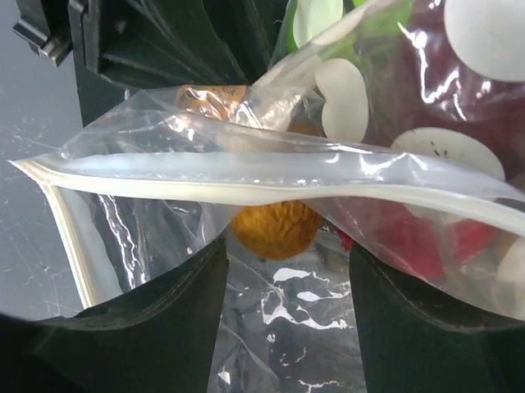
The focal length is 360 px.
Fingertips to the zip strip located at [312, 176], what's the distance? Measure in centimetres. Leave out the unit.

5.9

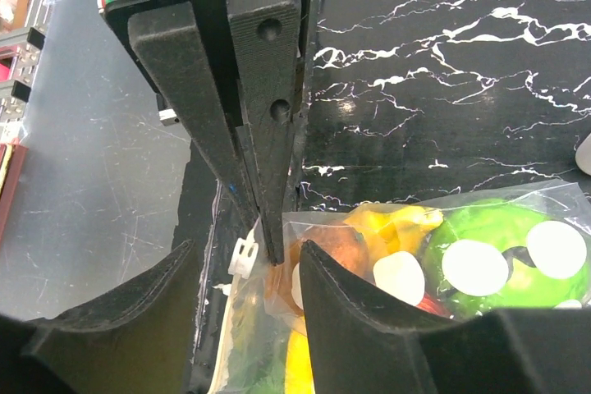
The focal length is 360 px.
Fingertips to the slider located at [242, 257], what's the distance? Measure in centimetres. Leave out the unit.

0.5

